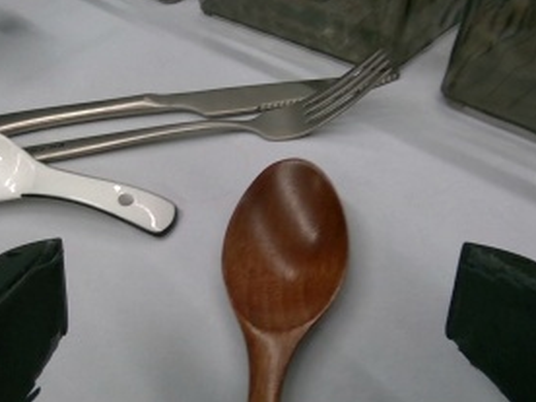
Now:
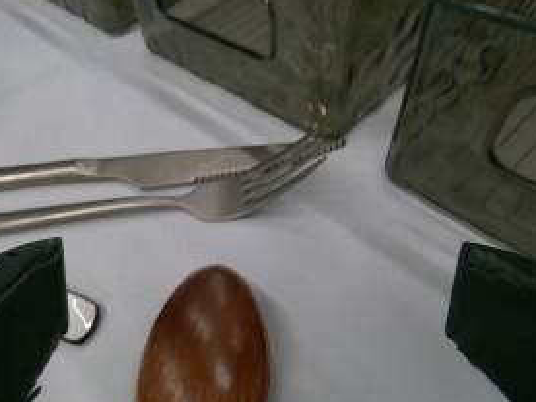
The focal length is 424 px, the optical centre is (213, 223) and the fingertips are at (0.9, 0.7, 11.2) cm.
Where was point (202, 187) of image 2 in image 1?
[266, 113]
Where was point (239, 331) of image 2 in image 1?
[316, 214]
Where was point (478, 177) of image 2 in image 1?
out of view
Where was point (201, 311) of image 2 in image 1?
[279, 197]
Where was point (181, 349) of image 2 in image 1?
[263, 228]
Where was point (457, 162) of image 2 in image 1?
[517, 78]
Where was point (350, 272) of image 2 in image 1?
[414, 175]
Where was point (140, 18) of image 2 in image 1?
out of view
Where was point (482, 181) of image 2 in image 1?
out of view
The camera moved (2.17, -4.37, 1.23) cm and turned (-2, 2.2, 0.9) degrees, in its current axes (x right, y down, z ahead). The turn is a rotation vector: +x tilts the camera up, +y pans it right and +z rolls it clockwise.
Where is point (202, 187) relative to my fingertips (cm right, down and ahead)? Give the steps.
In image 1: (266, 113)
Lens distortion: small
Without the rotation = (266, 113) rotated by (2, -2.2, -0.9) degrees = (248, 97)
Shift in y = 97 − 187 = -90 px
Pixels from centre = 97 − 223 = -126 px
Depth = (focal length × move down − pixels from centre × move ahead) ÷ shift = (424 × (-4.37) − (-126) × 1.23) ÷ (-90) = (-1852.88 − (-154.98)) ÷ (-90) = -1697.9 ÷ (-90) = 18.9 cm
Right of the camera = (x − centre x) × depth ÷ focal length = (202 − 213) × 18.9 ÷ 424 = -0.5 cm
Down from the camera = (y − centre y) × depth ÷ focal length = (187 − 223) × 18.9 ÷ 424 = -1.6 cm
From the fingertips = (right, down, depth) − fingertips = (-0.5, -1.6, 18.9) − (0.9, 0.7, 11.2) = (-1.4, -2.3, 7.7) cm
Is that point where the fingertips would close? no
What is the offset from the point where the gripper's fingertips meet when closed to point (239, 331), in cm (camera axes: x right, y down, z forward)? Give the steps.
In image 1: (316, 214)
Lens distortion: small
Without the rotation = (316, 214) rotated by (2, -2.2, -0.9) degrees = (299, 198)
Shift in y = 198 − 331 = -133 px
Pixels from centre = 198 − 223 = -25 px
Depth = (focal length × move down − pixels from centre × move ahead) ÷ shift = (424 × (-4.37) − (-25) × 1.23) ÷ (-133) = (-1852.88 − (-30.75)) ÷ (-133) = -1822.13 ÷ (-133) = 13.7 cm
Right of the camera = (x − centre x) × depth ÷ focal length = (239 − 213) × 13.7 ÷ 424 = 0.8 cm
Down from the camera = (y − centre y) × depth ÷ focal length = (331 − 223) × 13.7 ÷ 424 = 3.5 cm
From the fingertips = (right, down, depth) − fingertips = (0.8, 3.5, 13.7) − (0.9, 0.7, 11.2) = (-0.1, 2.8, 2.5) cm
Is that point where the fingertips would close? no
